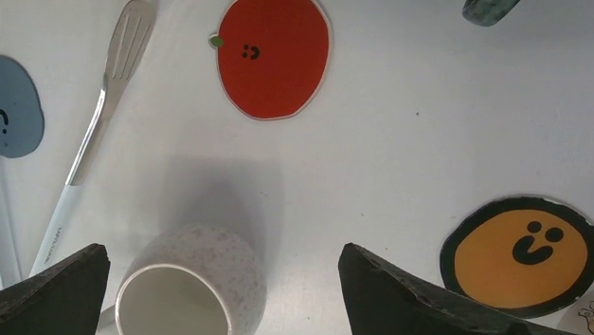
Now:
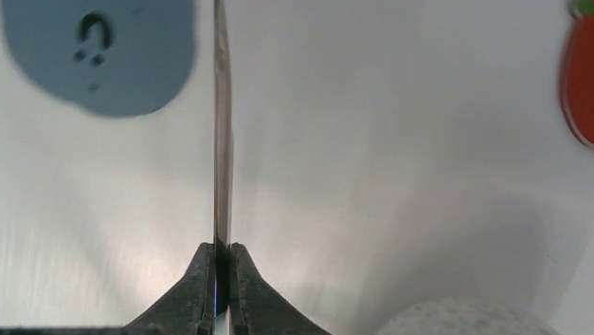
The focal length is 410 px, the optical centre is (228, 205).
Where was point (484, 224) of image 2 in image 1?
[213, 179]
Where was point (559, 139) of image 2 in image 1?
[236, 119]
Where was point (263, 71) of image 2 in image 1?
[74, 119]
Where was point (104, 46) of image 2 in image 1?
[5, 124]
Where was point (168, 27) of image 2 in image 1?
[28, 108]
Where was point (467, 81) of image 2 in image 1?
[172, 98]
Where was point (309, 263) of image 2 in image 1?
[126, 220]
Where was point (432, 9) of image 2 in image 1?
[141, 66]
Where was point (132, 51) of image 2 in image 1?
[17, 124]
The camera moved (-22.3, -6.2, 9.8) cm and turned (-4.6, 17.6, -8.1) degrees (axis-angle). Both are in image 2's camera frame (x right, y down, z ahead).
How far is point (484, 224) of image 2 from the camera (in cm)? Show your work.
In image 1: (213, 179)
Lens distortion: small
Without the rotation = (213, 179) rotated by (4.6, -17.6, 8.1) degrees = (88, 132)
Disparity in x = 88 − 484 = -396 px
Pixels from centre = 88 − 228 = -140 px
Depth = (focal length × move right − pixels from centre × move ahead) ÷ disparity = (410 × (-22.3) − (-140) × 9.8) ÷ (-396) = (-9143 − (-1372)) ÷ (-396) = -7771 ÷ (-396) = 19.6 cm
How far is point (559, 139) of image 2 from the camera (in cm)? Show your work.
In image 1: (236, 119)
Lens distortion: small
Without the rotation = (236, 119) rotated by (4.6, -17.6, 8.1) degrees = (121, 73)
Disparity in x = 121 − 559 = -438 px
Pixels from centre = 121 − 228 = -107 px
Depth = (focal length × move right − pixels from centre × move ahead) ÷ disparity = (410 × (-22.3) − (-107) × 9.8) ÷ (-438) = (-9143 − (-1048.6)) ÷ (-438) = -8094.4 ÷ (-438) = 18.5 cm
